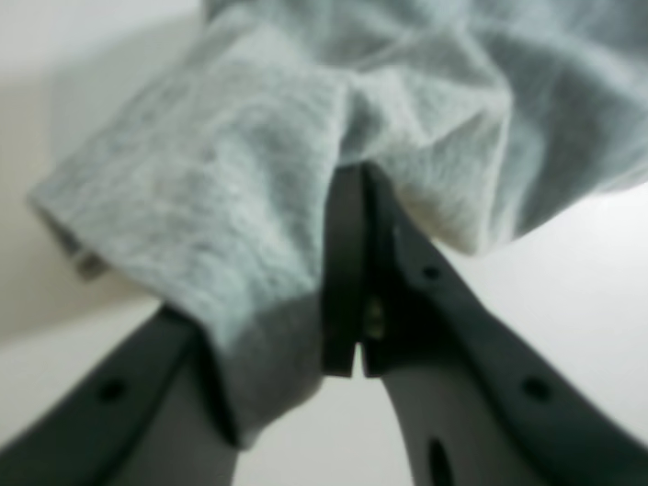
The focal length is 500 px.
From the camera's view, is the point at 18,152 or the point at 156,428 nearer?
the point at 156,428

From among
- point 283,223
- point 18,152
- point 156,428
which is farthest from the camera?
point 18,152

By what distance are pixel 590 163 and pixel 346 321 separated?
0.11m

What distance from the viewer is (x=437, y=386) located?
8.2 cm

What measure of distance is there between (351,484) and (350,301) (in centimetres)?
11.7

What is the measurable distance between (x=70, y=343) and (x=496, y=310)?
0.15 meters

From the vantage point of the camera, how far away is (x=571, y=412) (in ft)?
0.20

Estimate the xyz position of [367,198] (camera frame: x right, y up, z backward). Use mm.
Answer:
(9, 10, -107)

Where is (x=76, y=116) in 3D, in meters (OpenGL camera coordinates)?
(-0.080, 0.041, -0.162)

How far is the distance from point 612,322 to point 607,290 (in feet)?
0.04

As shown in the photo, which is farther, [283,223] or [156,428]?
[283,223]

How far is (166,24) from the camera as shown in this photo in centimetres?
16.6

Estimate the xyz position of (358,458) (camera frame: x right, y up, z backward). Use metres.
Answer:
(0.013, -0.079, -0.186)

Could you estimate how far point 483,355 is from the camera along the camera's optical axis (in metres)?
0.07

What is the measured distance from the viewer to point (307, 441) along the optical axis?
182mm

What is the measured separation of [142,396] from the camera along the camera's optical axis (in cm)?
6.7

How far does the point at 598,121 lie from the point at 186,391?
0.15 metres

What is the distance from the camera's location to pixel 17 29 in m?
0.16

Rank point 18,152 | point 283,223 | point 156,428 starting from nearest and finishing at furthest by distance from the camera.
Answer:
point 156,428 → point 283,223 → point 18,152

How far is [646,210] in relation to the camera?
20.9 centimetres

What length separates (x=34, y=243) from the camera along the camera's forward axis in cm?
16.2

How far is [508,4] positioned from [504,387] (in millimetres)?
152

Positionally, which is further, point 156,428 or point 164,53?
point 164,53
